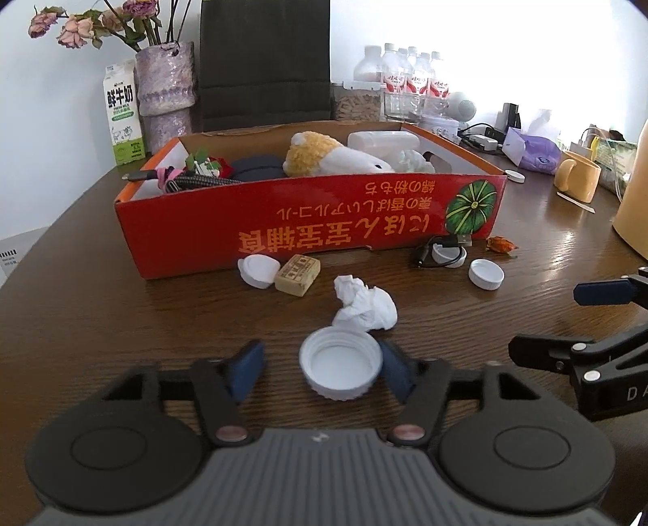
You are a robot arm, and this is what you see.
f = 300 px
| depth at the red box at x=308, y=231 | 22.5 cm |
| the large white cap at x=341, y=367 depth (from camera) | 14.7 cm |
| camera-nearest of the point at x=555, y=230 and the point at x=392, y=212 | the point at x=392, y=212 |
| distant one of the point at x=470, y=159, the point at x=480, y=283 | the point at x=470, y=159 |
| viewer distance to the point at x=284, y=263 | 23.9 cm |
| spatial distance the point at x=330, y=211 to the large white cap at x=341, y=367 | 11.6 cm |
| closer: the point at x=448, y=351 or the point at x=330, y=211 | the point at x=448, y=351 |
